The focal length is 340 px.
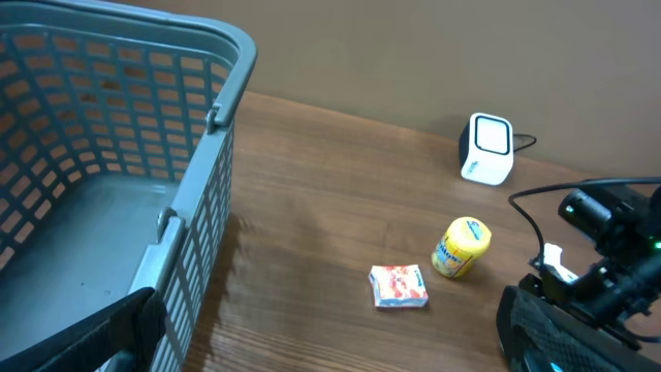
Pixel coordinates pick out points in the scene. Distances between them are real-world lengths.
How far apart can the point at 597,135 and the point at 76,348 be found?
0.898 meters

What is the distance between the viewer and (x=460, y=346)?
0.448m

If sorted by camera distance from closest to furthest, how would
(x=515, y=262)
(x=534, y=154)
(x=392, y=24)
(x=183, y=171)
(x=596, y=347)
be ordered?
(x=596, y=347) < (x=183, y=171) < (x=515, y=262) < (x=392, y=24) < (x=534, y=154)

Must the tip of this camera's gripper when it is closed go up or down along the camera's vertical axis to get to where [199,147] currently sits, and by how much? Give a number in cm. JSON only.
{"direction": "up", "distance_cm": 6.3}

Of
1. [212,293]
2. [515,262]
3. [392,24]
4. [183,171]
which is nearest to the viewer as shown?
[212,293]

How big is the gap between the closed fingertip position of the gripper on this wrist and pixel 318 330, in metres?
0.372

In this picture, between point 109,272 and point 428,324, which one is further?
point 428,324

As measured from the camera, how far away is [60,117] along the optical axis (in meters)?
0.421

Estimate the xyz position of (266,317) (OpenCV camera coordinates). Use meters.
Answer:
(-0.084, 0.171, 0.436)

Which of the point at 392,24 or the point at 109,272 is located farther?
the point at 392,24

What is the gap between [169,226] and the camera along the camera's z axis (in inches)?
7.43

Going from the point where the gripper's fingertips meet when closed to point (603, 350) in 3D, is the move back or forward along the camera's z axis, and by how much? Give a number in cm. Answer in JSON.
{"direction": "back", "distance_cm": 3.4}

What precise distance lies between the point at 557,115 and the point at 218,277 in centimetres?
72.0

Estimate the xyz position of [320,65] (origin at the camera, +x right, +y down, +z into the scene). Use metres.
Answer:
(-0.022, -0.257, 0.709)

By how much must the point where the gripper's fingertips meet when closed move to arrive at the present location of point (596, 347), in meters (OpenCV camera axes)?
(0.051, -0.004, -0.033)

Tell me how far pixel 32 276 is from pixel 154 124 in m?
0.230

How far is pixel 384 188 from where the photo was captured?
62.4 cm

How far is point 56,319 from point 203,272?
0.588 ft

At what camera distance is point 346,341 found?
43.1 centimetres

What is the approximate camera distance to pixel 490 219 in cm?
61.2

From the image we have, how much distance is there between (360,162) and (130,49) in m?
0.420

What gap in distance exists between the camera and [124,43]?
1.208 ft

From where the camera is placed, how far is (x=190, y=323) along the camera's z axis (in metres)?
0.341

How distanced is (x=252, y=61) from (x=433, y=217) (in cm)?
41.4

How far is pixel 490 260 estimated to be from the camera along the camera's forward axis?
55.0 cm

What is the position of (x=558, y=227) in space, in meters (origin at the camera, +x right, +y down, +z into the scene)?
(0.427, 0.077, 0.624)

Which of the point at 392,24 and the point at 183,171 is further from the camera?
the point at 392,24
